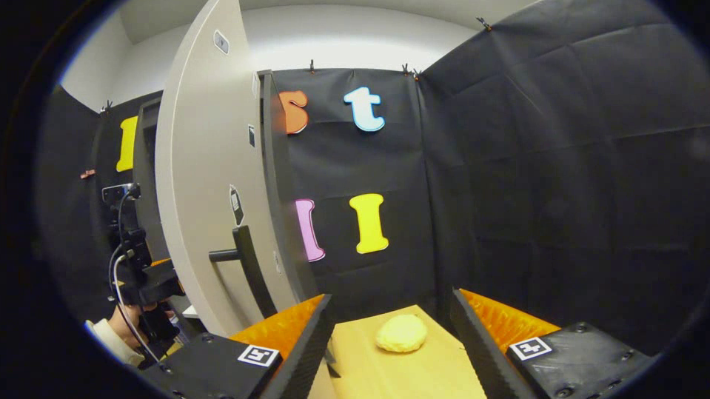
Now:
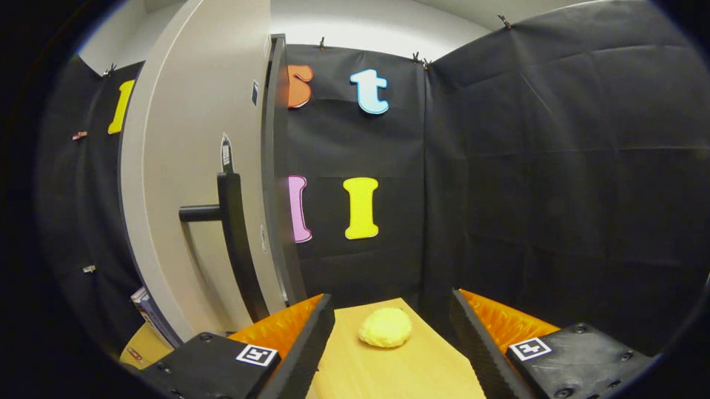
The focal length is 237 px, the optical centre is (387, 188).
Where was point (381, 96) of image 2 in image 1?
[376, 113]
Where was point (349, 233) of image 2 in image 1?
[360, 248]
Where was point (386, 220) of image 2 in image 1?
[395, 232]
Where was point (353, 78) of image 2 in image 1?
[346, 98]
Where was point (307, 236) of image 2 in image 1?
[320, 254]
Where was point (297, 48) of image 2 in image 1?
[288, 73]
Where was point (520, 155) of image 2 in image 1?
[515, 156]
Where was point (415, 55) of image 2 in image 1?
[405, 67]
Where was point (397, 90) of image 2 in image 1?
[391, 105]
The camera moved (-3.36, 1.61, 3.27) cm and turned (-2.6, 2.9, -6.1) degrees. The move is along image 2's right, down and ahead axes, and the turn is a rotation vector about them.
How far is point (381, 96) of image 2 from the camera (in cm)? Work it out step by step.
Same point in image 1: (376, 113)
Lens distortion: too large to triangulate
Estimated depth ≈ 108.8 cm
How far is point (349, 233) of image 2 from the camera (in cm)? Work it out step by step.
Same point in image 1: (360, 248)
Lens distortion: too large to triangulate
Estimated depth ≈ 103.4 cm
